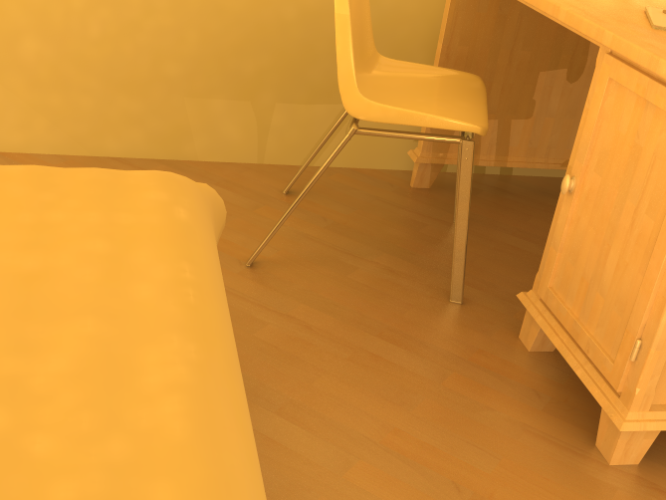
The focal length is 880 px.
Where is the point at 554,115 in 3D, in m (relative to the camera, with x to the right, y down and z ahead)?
(0.69, -0.42, 2.80)

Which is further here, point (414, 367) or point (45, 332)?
point (414, 367)

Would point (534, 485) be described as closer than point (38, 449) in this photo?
No

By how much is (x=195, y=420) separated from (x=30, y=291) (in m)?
0.34

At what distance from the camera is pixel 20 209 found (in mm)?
1359

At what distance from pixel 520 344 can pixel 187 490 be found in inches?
52.1

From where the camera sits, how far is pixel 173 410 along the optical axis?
96 centimetres

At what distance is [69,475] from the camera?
33.5 inches

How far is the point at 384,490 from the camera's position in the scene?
5.02ft

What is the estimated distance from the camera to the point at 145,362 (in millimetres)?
1043

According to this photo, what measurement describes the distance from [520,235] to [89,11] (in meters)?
1.40

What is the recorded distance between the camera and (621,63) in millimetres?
1682

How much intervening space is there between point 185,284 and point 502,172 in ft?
6.59

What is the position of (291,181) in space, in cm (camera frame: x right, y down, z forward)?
(-12, -20, 263)

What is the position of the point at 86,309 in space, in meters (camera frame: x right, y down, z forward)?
(-0.32, 0.08, 1.13)

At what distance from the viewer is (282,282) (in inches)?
84.8

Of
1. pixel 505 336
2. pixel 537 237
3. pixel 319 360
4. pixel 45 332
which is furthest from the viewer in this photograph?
pixel 537 237

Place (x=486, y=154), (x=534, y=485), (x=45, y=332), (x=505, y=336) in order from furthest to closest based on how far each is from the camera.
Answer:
(x=486, y=154), (x=505, y=336), (x=534, y=485), (x=45, y=332)

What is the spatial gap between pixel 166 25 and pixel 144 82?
181 millimetres

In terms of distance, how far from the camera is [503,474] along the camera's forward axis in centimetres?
161

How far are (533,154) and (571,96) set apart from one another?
0.21m

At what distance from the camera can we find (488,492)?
5.13 feet
